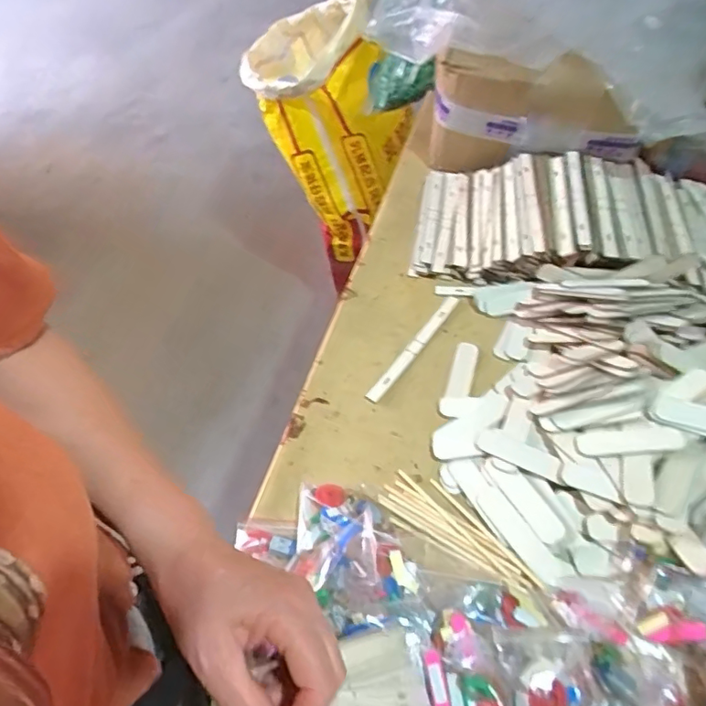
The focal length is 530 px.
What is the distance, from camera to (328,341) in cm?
70.5

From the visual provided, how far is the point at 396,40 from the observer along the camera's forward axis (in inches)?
34.12

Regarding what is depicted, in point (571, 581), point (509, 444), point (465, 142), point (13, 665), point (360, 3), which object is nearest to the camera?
point (13, 665)

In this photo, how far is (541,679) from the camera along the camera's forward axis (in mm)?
452

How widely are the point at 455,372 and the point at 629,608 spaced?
297 millimetres

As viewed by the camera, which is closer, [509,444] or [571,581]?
[571,581]

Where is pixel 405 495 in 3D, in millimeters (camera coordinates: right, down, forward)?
(57, 153, 573)

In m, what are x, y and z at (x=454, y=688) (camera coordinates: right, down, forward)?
(0.083, 0.277, 0.439)

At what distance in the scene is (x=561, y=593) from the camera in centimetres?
50.9

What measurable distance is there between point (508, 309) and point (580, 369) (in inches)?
5.12

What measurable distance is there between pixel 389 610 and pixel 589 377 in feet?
1.102

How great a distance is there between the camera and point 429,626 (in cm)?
47.9

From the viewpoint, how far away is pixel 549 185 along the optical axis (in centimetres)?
73.5

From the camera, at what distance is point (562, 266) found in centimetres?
67.4

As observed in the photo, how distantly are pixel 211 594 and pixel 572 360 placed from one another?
1.602 feet

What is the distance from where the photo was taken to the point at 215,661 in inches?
10.68

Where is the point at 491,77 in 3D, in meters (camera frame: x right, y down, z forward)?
(0.183, -0.365, 0.703)

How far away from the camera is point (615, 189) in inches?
28.95

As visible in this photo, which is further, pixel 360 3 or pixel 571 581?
pixel 360 3

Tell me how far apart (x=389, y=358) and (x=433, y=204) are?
10.64 inches

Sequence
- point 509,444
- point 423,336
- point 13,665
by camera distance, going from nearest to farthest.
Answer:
point 13,665 → point 509,444 → point 423,336

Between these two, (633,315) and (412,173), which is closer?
(633,315)

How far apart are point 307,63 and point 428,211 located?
808mm
